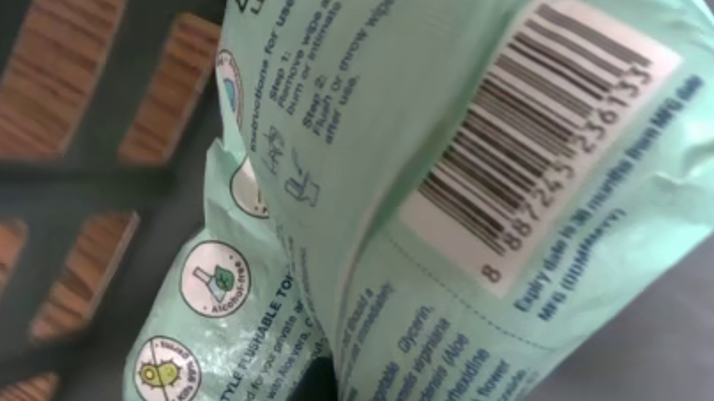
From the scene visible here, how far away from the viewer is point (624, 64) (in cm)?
6.0

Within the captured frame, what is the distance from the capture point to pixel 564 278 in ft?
0.206

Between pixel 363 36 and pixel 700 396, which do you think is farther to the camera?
pixel 700 396

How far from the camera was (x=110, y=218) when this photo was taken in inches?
3.82

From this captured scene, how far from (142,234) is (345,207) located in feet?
0.159

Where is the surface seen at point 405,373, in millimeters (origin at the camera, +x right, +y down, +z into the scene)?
(6, 21, 69)

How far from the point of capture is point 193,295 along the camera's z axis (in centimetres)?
10.1

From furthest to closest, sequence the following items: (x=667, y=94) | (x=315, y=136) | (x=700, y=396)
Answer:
(x=700, y=396)
(x=315, y=136)
(x=667, y=94)

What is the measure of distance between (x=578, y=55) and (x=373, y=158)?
27 millimetres

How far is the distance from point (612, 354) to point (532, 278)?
0.052 m

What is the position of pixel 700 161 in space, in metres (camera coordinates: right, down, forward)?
(0.037, -0.004, 0.060)

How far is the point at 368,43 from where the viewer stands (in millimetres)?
74

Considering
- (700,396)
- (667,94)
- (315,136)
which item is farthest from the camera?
(700,396)

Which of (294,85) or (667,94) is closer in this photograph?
(667,94)

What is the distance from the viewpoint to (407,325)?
0.069 meters

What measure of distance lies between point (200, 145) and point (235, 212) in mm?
16

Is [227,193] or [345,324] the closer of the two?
[345,324]

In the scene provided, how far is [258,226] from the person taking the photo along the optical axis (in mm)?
98

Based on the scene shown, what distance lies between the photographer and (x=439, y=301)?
0.219 ft

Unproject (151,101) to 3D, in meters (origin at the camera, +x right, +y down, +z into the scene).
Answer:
(-0.031, -0.015, 0.090)

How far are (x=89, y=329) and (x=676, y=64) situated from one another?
105mm

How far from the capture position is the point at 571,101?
0.200 ft
